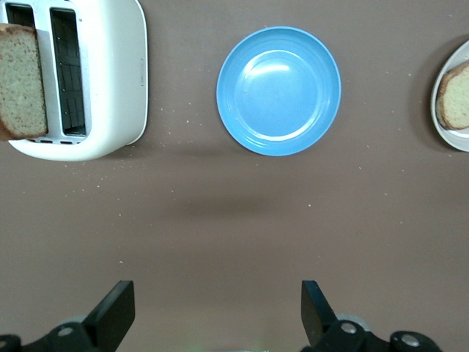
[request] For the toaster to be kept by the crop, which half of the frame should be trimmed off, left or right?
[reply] right
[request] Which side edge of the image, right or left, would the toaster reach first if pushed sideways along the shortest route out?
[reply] left
